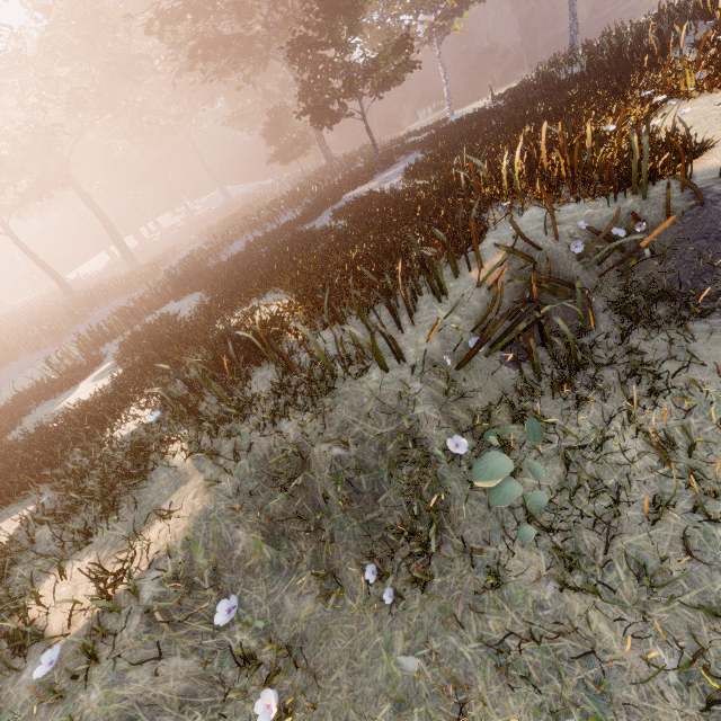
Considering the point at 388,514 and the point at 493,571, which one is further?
the point at 388,514

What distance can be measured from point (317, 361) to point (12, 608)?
4.99 meters

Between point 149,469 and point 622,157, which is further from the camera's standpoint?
point 622,157

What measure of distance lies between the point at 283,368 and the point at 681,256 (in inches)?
255

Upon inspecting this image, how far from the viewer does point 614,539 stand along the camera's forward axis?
3.38 m

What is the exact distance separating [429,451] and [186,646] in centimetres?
333

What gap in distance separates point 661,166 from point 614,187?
0.85 meters

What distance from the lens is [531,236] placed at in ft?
21.3

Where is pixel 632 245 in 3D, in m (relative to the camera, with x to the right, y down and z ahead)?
(4.41, -1.87, 5.84)

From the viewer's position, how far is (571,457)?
3805mm

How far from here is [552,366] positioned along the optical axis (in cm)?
517

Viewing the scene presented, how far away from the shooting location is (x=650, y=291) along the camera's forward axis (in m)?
5.35

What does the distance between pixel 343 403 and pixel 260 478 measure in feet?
4.99

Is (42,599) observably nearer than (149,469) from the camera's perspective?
Yes

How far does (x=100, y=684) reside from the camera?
3.35 meters

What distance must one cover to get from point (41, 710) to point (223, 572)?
182 cm

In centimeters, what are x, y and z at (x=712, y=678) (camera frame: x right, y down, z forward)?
(245, 221, 251)

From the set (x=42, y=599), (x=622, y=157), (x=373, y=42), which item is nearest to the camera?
(x=42, y=599)

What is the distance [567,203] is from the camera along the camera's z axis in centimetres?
692

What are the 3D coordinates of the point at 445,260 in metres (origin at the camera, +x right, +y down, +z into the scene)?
(1.75, -2.05, 7.40)

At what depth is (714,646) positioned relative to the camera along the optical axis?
2510 mm

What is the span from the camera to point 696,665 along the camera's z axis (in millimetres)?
2582

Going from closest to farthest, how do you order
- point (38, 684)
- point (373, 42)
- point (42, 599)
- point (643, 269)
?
point (38, 684), point (42, 599), point (643, 269), point (373, 42)
